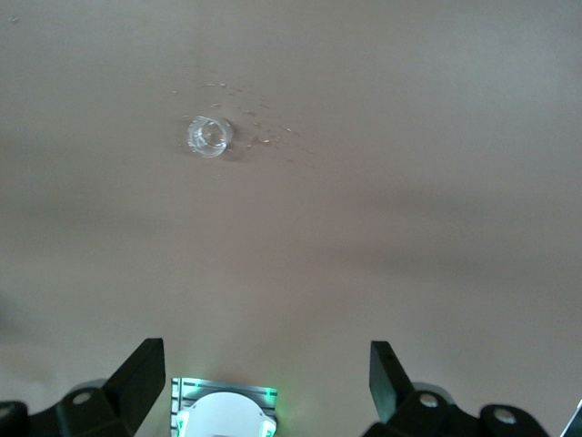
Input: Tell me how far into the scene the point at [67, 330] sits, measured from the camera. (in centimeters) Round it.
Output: ~61 centimeters
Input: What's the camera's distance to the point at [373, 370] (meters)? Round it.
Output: ~0.14 meters
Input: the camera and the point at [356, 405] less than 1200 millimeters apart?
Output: Yes
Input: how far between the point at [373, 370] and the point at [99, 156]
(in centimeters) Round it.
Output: ~50 centimeters
